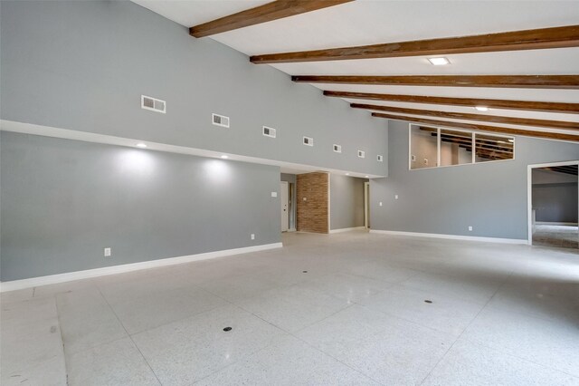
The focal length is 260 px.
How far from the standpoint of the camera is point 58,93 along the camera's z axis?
3695mm

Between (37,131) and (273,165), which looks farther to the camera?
(273,165)

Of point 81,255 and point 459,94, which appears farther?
point 459,94

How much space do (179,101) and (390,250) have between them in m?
6.11

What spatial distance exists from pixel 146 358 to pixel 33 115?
3.57 metres

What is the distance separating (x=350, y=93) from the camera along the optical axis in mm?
7418

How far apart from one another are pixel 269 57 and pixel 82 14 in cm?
321

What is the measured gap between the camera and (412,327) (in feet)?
8.90

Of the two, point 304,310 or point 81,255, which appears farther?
point 81,255

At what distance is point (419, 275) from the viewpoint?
15.1ft

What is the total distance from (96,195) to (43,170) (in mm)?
781

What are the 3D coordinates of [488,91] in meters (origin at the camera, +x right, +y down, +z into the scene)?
(3.73, -1.88, 4.88)

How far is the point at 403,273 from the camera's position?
15.5 ft

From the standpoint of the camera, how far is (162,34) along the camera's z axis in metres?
4.71

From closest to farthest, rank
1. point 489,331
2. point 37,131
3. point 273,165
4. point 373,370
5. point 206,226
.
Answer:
point 373,370
point 489,331
point 37,131
point 206,226
point 273,165

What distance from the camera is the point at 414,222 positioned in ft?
32.6

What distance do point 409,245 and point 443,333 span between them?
5632 millimetres

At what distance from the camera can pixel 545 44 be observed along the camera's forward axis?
2887 mm

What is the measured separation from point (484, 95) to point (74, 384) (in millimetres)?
7099

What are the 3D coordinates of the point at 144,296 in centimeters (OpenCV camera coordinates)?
(-201, 144, 362)

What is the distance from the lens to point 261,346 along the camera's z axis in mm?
2352

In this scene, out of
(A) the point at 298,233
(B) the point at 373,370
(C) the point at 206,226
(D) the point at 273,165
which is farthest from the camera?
(A) the point at 298,233

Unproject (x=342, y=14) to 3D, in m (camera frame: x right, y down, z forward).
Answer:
(0.75, -2.52, 3.71)
